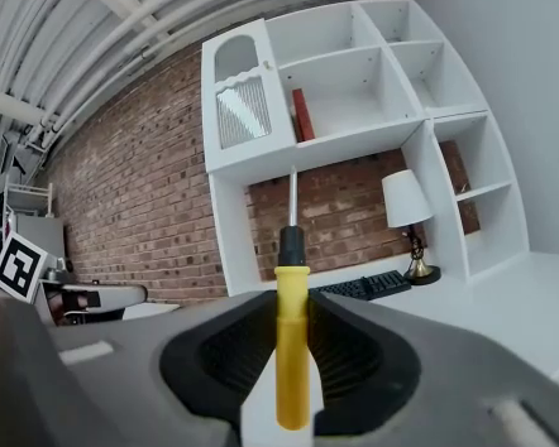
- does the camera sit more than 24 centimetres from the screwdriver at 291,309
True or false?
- False.
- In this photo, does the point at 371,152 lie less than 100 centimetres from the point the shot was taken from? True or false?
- True.
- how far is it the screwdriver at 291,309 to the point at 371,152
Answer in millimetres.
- 675 millimetres
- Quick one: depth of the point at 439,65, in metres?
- The point at 439,65 sits about 0.412 metres away.
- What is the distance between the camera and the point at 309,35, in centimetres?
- I'd estimate 57.7 centimetres.
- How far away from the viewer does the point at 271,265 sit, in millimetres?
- Around 816 millimetres.
